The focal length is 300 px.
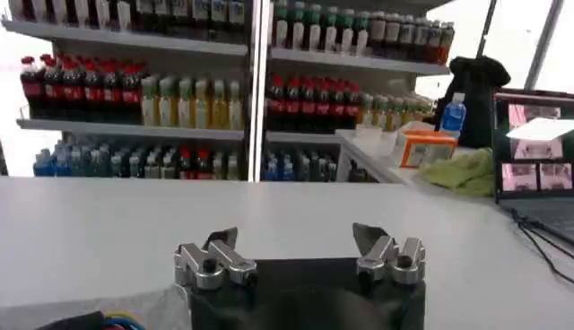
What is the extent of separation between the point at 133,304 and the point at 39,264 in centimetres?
15.6

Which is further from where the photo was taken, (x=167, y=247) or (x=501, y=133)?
(x=501, y=133)

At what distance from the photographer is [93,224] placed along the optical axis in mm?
487

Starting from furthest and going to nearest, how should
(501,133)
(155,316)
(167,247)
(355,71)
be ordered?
(355,71)
(501,133)
(167,247)
(155,316)

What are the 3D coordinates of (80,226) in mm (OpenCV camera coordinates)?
(-341, 90, 476)

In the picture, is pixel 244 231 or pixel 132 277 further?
pixel 244 231

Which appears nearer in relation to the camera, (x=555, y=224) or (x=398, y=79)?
(x=555, y=224)

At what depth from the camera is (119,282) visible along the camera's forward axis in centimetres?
36.5

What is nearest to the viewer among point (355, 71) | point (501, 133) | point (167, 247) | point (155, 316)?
point (155, 316)

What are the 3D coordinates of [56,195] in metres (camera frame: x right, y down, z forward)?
(-0.453, 0.048, 0.568)

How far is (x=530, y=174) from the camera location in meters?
0.679

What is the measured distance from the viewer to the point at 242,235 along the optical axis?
0.512 m

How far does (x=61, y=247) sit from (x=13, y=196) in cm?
23.3

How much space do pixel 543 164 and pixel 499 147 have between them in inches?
4.35

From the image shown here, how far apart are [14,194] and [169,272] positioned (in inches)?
15.77

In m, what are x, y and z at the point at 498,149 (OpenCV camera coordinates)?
(0.477, -0.049, 0.676)

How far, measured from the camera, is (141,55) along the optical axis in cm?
125.7

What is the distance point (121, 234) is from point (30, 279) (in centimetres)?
12.7

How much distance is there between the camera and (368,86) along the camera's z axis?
1.430 metres

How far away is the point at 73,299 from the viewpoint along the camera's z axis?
33.0cm

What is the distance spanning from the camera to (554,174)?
67.9cm

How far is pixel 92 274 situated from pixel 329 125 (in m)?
1.092

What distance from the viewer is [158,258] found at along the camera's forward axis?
42.1cm
